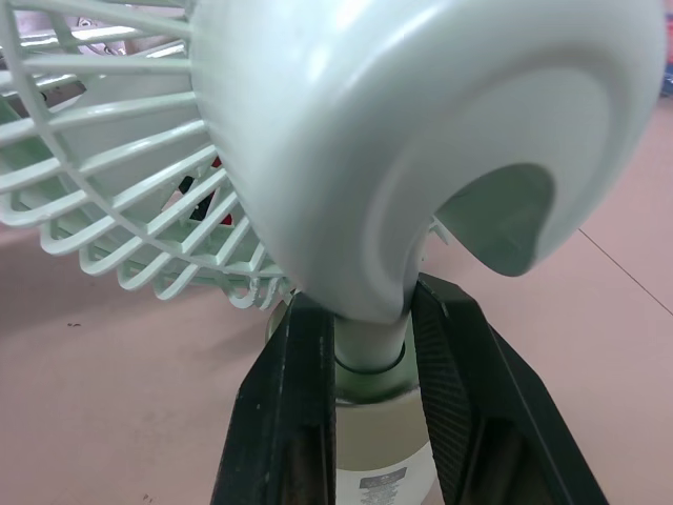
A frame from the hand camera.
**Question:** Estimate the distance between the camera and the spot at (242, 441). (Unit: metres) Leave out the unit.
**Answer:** 0.058

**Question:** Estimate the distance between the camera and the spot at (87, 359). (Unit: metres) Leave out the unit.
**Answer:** 0.216

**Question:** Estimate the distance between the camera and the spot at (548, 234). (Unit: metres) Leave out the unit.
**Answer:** 0.069

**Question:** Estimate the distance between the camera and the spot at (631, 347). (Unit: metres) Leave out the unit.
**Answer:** 0.207

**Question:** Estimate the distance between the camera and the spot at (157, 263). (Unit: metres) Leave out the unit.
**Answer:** 0.074

